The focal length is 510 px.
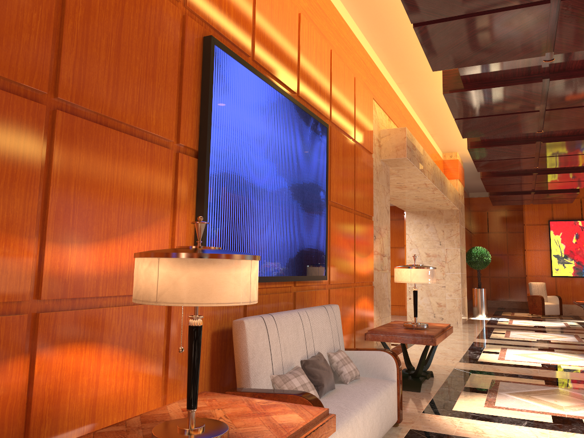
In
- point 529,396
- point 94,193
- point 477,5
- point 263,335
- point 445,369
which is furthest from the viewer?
point 445,369

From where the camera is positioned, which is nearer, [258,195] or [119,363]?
[119,363]

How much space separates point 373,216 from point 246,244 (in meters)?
3.50

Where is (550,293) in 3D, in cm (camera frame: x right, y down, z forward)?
(789, 289, 1544)

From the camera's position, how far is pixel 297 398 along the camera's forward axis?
8.39 ft

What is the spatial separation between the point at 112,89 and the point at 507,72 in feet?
14.9

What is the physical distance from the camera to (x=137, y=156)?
244 cm

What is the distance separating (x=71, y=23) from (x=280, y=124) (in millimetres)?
1915

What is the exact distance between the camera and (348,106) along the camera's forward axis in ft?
18.3

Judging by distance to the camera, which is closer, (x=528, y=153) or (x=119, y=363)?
(x=119, y=363)

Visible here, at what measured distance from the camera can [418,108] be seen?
9.26 meters

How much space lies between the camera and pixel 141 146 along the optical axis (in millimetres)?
2468

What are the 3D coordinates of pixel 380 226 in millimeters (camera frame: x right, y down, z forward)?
(1181, 374, 6771)

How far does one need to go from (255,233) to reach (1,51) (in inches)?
75.4

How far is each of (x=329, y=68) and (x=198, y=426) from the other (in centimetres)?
394

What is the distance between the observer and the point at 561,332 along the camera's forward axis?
10646 mm

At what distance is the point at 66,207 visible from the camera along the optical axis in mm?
2047

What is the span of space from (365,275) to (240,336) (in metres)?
3.24

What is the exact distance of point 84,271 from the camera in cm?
212

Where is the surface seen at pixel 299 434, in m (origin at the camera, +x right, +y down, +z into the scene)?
(0.03, 0.92, 1.98)

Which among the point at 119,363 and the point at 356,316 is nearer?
the point at 119,363

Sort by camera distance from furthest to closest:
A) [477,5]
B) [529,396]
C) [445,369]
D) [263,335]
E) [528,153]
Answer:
[528,153]
[445,369]
[529,396]
[477,5]
[263,335]

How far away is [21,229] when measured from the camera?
1858 mm
